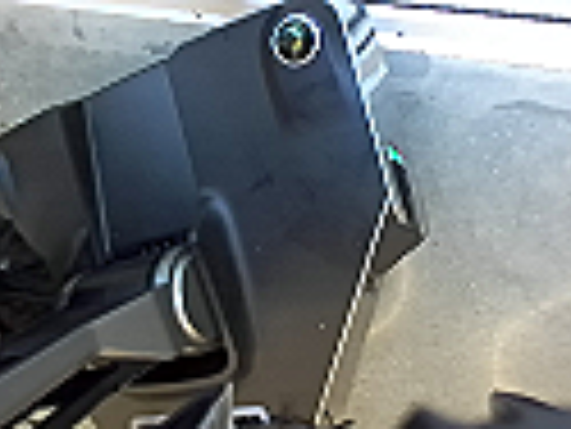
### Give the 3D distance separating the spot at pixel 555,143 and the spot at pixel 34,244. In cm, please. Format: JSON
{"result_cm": 83.4}

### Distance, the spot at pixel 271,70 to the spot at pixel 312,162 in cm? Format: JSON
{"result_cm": 11.7}

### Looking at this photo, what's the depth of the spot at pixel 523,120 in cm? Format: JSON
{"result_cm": 65.2}

